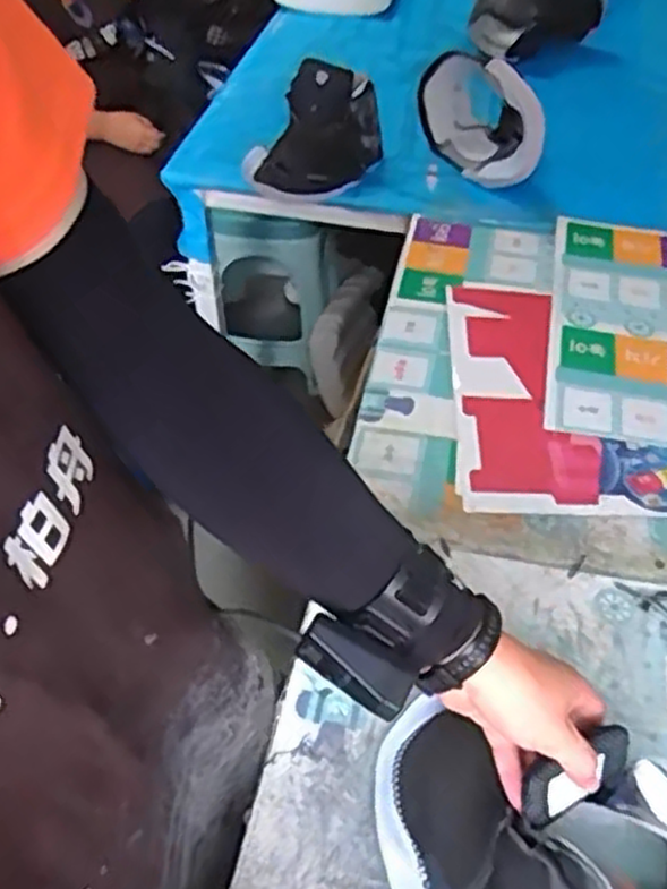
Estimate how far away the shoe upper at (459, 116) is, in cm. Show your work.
Edge pixels: (481, 56), (482, 187)
Real span ~ 21.1 cm
Span in the image = sqrt((482 - 481)**2 + (187 - 56)**2) = 131 px
Focal length ~ 850 px
Depth = focal length * real span / span in the image = 850 * 21.1 / 131 = 136.9 cm
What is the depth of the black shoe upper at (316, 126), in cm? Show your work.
Edge pixels: (312, 58), (312, 199)
Real span ~ 22.1 cm
Span in the image = 199 - 58 = 141 px
Depth = focal length * real span / span in the image = 850 * 22.1 / 141 = 133.2 cm
